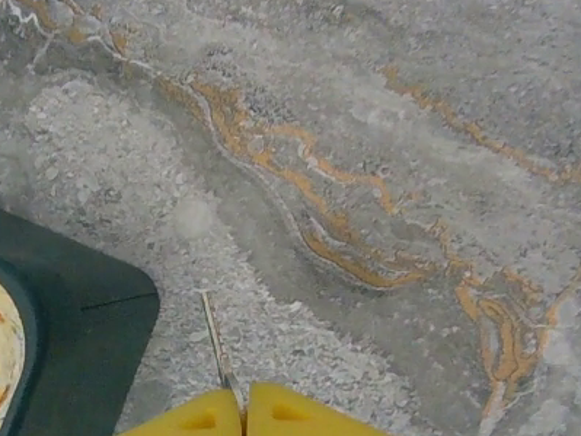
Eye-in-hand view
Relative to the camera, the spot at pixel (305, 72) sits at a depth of 17 centimeters.
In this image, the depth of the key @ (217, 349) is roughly 16 centimeters.
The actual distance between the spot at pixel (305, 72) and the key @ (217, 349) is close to 8 centimeters.
